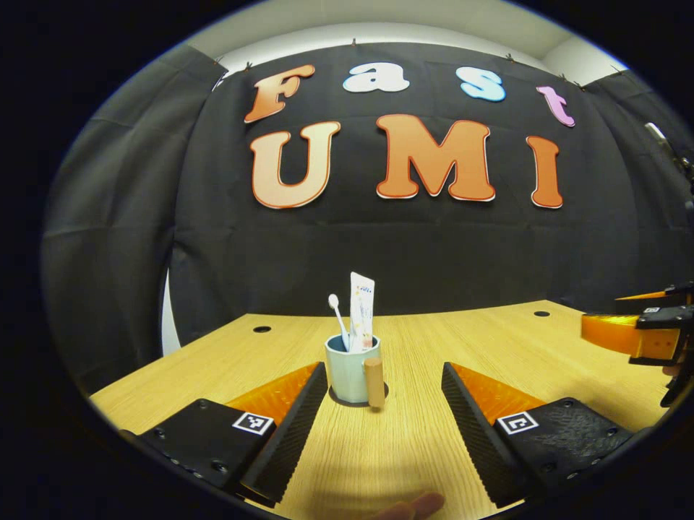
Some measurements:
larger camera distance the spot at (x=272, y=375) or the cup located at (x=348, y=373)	the spot at (x=272, y=375)
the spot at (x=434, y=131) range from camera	603 mm
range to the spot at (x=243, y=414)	74 mm
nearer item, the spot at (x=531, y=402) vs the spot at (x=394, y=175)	the spot at (x=531, y=402)
